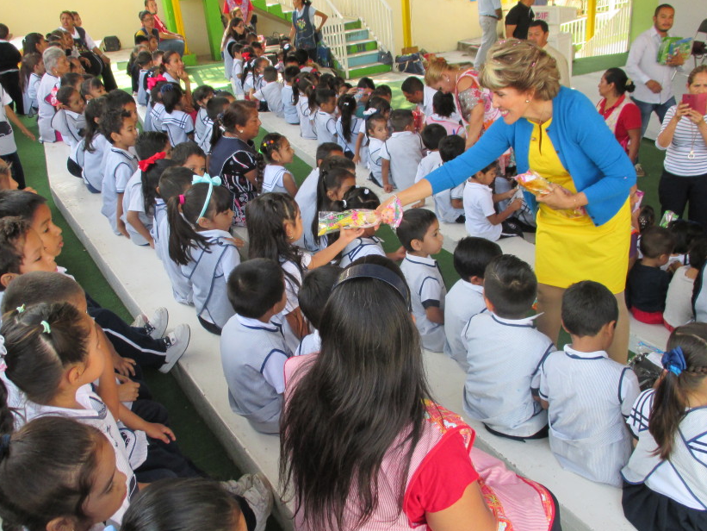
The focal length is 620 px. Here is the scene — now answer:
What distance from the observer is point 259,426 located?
8.07ft

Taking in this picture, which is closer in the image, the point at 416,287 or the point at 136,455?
the point at 136,455

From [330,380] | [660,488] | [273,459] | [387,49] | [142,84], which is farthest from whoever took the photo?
[387,49]

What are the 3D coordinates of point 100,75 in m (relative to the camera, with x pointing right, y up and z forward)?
(-3.43, 2.57, 8.29)

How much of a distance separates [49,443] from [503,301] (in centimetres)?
148

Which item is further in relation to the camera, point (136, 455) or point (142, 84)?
point (142, 84)

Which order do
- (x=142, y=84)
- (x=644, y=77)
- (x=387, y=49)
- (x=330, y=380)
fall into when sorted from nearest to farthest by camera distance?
(x=330, y=380)
(x=644, y=77)
(x=142, y=84)
(x=387, y=49)

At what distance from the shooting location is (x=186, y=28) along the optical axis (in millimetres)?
12458

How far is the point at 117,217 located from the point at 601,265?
325cm

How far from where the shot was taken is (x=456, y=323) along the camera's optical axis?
2.70 m

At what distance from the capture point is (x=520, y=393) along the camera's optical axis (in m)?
2.24

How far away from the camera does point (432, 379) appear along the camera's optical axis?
2.82 m

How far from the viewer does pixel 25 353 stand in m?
1.74

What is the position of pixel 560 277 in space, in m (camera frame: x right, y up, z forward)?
(0.85, -0.05, 2.59)

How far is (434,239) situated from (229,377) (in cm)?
115

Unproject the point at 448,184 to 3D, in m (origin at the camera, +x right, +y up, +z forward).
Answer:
(0.38, 0.32, 2.49)

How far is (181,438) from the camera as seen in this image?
110 inches

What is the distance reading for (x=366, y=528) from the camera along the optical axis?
1.44m

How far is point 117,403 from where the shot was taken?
221cm

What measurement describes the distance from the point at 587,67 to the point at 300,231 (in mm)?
7354

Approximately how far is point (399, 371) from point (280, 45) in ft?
33.8

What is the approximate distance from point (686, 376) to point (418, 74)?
9.00 meters

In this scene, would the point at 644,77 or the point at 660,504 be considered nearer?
the point at 660,504
